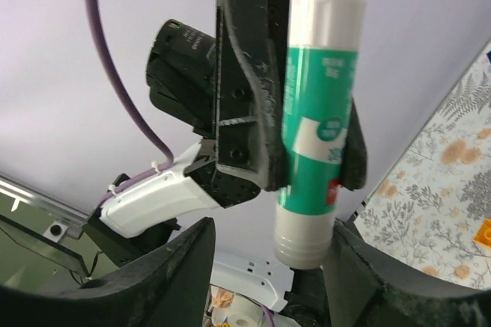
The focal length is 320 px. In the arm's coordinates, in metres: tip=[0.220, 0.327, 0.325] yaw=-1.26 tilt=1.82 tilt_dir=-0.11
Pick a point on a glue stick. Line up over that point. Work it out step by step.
Glue stick: pixel (325, 20)
Spot straight below the gripper: right of the image
Gap right in the image ≈ 0.076 m, after correcting for the viewing angle (in raw pixels, the point is left of the landing spot)
Gap up in the image ≈ -0.044 m
Image right, in the arm's axes = (cos(yaw), sin(yaw)) = (cos(-1.26), sin(-1.26)) = (0.306, -0.952)
Image up, in the arm's axes = (-sin(yaw), cos(yaw)) = (0.952, 0.306)
Move = gap right × image right + gap up × image up = 0.076 × (0.306, -0.952) + (-0.044) × (0.952, 0.306) = (-0.019, -0.086) m
Goal = tip + move = (0.220, 0.327) + (-0.019, -0.086) = (0.201, 0.241) m
Distance to move = √((-0.019)² + (-0.086)²) = 0.088 m
Lined up before the move (within 0.02 m)? 0.088 ≥ 0.02, so no
